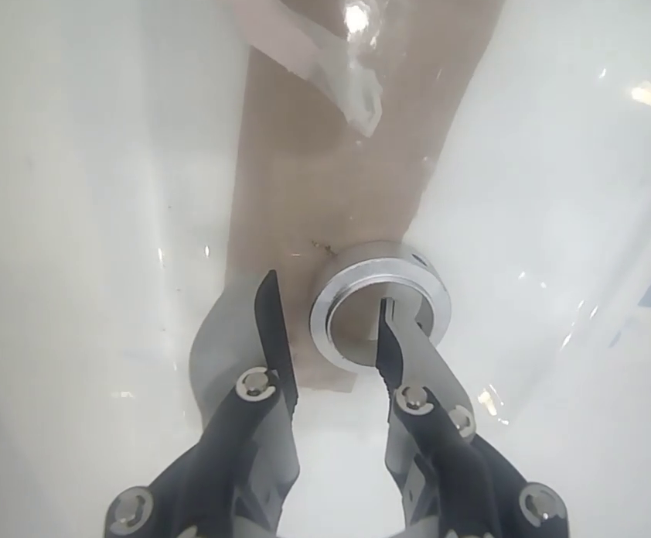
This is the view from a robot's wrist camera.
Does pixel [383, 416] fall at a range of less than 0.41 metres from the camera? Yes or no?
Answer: Yes
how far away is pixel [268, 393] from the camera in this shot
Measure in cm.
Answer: 8.6 centimetres
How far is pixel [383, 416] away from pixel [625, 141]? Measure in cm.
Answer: 14.3 centimetres
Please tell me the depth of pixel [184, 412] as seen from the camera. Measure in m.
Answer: 0.166 metres
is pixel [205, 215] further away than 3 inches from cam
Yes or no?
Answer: Yes
